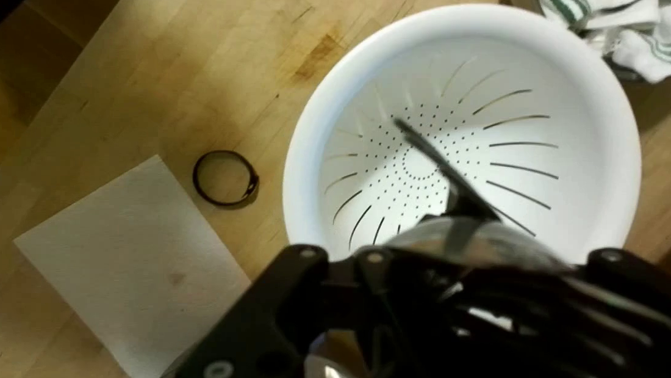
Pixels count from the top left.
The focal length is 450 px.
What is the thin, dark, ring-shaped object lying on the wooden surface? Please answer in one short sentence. It appears to be a hair tie or a similar dark band.
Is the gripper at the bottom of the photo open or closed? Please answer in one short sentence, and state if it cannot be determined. It cannot be clearly determined, because the gripper is dark and blurred.
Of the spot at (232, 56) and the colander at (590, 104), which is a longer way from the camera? the spot at (232, 56)
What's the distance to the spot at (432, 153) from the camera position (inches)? 18.1 inches
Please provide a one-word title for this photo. Kitchenware
